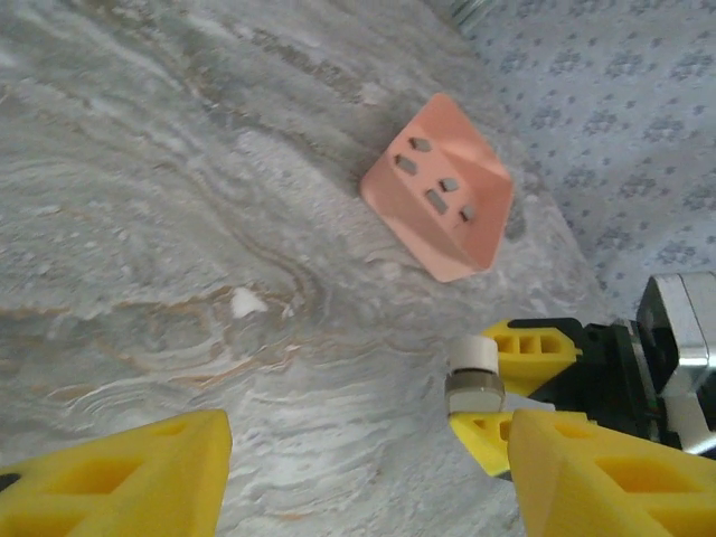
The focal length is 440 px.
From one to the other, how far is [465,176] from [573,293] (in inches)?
9.05

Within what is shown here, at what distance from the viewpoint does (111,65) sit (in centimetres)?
25.5

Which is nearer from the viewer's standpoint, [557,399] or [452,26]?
[557,399]

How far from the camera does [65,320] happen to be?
0.614 feet

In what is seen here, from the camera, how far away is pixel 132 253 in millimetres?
218

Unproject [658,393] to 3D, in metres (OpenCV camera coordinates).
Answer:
(0.131, 0.055, 0.193)

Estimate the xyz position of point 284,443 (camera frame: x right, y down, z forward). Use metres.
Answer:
(-0.041, 0.091, 0.230)

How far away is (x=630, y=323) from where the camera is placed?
0.780 feet

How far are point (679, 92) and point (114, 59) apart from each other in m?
0.697

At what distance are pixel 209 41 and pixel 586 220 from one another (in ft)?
2.044

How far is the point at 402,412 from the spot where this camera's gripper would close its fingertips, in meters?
0.211

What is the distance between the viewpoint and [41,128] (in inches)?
8.42

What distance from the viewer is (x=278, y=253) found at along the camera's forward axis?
0.280m

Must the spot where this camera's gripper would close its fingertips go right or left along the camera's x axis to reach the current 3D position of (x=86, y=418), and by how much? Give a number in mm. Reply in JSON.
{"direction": "left", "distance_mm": 115}

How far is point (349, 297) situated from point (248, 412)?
109 millimetres

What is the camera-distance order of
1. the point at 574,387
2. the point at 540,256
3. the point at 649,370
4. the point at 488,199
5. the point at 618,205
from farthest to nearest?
the point at 618,205
the point at 540,256
the point at 488,199
the point at 574,387
the point at 649,370

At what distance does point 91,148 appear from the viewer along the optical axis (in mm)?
226

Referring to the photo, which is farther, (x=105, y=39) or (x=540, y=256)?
(x=540, y=256)

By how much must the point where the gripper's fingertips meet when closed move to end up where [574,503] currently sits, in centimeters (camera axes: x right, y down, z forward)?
(3.0, 0.0, -2.8)

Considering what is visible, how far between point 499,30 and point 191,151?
2.282 feet

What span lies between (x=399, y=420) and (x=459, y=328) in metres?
0.115

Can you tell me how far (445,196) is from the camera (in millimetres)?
452

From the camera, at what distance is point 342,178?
14.02 inches

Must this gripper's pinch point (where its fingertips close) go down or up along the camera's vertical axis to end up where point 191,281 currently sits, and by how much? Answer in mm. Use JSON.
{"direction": "up", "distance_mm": 29}

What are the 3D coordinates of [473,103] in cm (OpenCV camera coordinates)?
(15.8, -23.8, 62.7)

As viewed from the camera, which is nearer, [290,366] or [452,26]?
[290,366]

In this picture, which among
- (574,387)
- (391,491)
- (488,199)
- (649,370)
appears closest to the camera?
(649,370)
